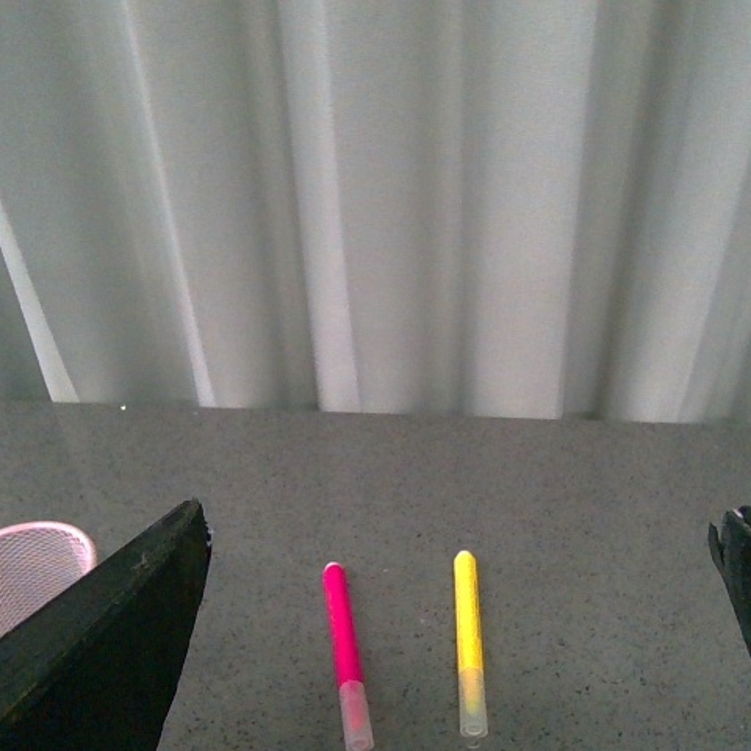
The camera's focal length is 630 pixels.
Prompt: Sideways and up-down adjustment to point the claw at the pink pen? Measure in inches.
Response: Correction is 1.3 inches to the left and 10.9 inches down.

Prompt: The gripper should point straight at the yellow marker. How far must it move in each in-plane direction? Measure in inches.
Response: 1.3 inches to the right and 11.0 inches down, then it's aligned.

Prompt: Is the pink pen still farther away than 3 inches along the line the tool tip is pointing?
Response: yes

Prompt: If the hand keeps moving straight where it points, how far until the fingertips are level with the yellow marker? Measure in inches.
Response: I'd say 5.4 inches.

